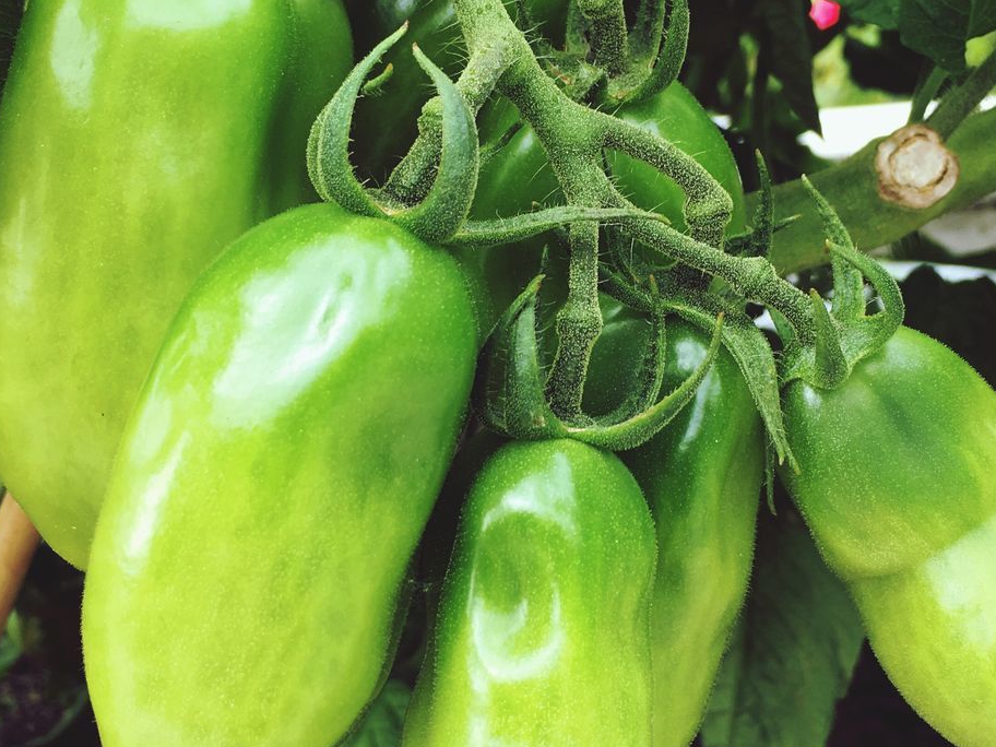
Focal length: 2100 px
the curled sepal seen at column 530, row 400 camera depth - 29.7 cm
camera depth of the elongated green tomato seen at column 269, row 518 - 27.6 cm
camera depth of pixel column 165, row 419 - 28.1 cm
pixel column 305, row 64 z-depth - 32.4 cm
